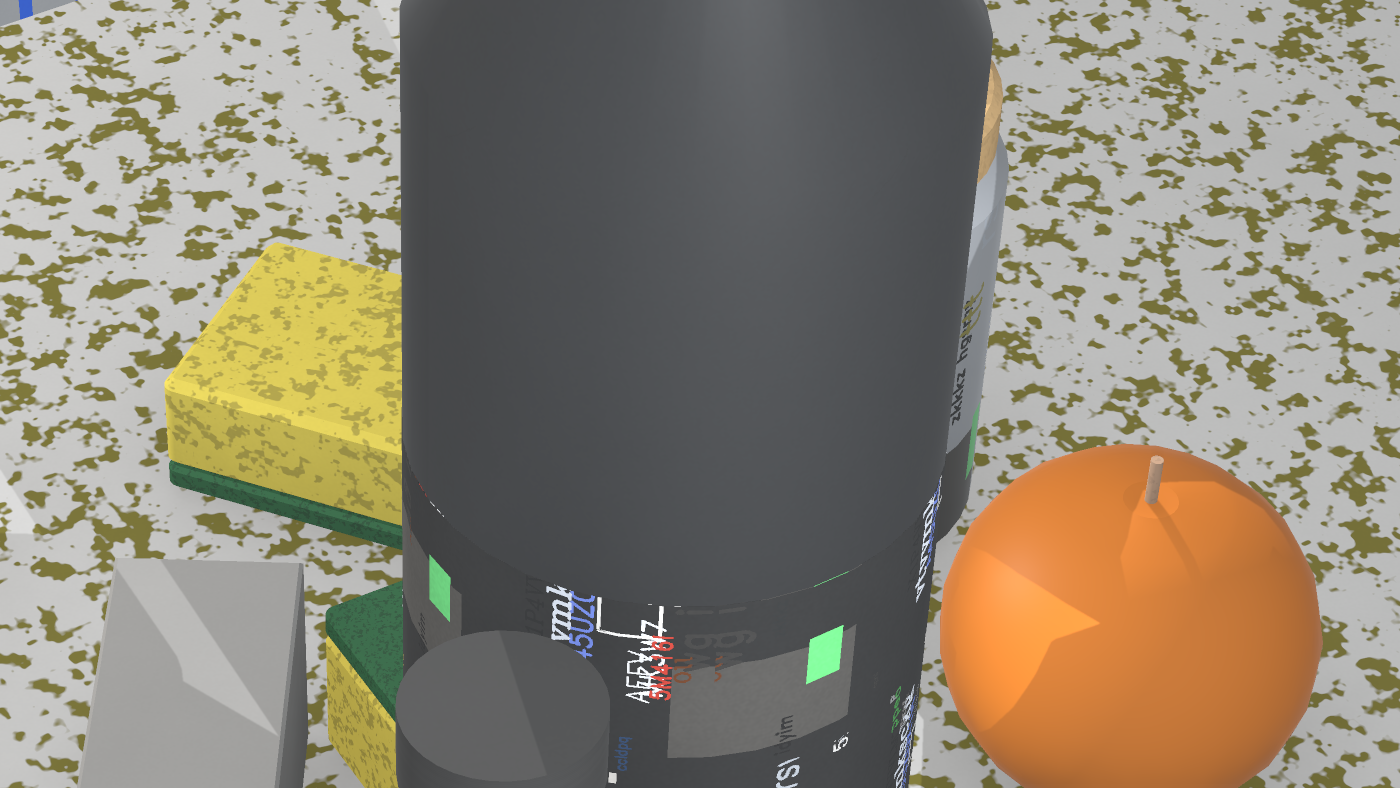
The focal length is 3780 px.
**Of the two, the spot at (x=11, y=767) and the spot at (x=605, y=637), which is closest to the camera? Reply in plain English.**
The nearer one is the spot at (x=605, y=637).

**Distance of the spot at (x=1362, y=783) from the lens? Reply in plain English.**
77.2 centimeters.

**how far away is the spot at (x=605, y=637) from the spot at (x=1115, y=605)
Reply in plain English.**
Close to 16.4 centimeters.

**What distance is the spot at (x=1320, y=141) from the camera at? Reply in plain English.**
I'd estimate 94.5 centimeters.

**the camera and the spot at (x=1115, y=605) less than 40 centimeters apart?**
no

**Can you tell how far the spot at (x=231, y=358) is from the camera? Reply in plain English.**
Somewhere near 81.3 centimeters.

**How far away does the spot at (x=988, y=313) sit from the point where this was shot? Reply in plain English.**
Somewhere near 78.9 centimeters.

**Estimate the distance that separates the spot at (x=231, y=358) and the spot at (x=1362, y=783). Reply in plain English.**
It's about 25.5 centimeters.

